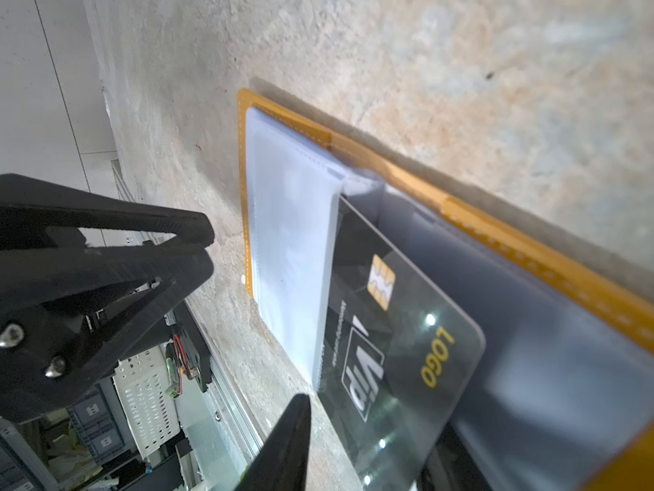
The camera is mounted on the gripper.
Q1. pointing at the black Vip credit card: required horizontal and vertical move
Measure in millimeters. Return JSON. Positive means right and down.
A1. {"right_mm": 11, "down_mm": -27}

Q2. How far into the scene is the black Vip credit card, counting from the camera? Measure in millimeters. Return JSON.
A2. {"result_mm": 81}

